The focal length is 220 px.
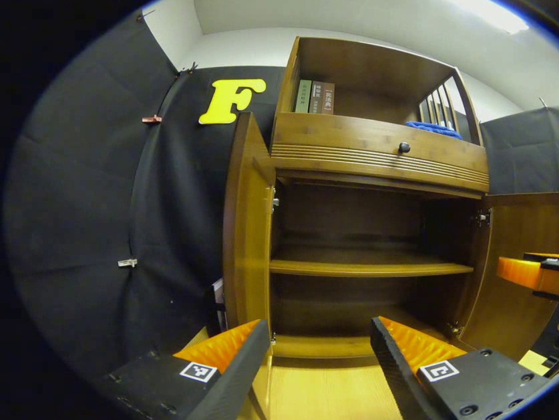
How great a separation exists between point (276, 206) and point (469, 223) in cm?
52.4

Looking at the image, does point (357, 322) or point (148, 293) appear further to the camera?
point (148, 293)

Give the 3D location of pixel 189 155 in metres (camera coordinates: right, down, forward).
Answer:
(-0.409, -0.274, 0.868)

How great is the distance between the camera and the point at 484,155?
354mm

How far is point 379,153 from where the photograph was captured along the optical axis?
1.338 ft

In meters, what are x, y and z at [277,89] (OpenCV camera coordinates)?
(-0.039, -0.658, 0.889)

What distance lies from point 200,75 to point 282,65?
452mm

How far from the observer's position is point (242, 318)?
0.168 meters

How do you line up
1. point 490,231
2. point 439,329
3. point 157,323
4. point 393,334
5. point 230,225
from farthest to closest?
point 157,323 > point 439,329 > point 490,231 > point 230,225 > point 393,334

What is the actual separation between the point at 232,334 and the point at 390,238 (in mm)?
748

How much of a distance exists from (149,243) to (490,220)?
1207mm

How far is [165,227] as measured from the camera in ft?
2.801

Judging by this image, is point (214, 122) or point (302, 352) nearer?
point (302, 352)

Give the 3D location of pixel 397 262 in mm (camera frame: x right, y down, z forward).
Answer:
(304, 155, 479)

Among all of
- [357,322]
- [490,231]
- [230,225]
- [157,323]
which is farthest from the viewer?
[157,323]

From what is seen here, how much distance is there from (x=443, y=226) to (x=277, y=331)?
0.687 m

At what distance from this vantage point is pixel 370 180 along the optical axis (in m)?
0.410

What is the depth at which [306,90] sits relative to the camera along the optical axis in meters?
0.649

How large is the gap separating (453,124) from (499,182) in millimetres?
623

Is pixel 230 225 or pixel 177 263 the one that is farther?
pixel 177 263

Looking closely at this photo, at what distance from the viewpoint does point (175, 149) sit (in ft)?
2.835

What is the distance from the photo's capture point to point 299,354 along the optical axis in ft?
1.558

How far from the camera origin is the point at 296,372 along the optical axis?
44.5 cm
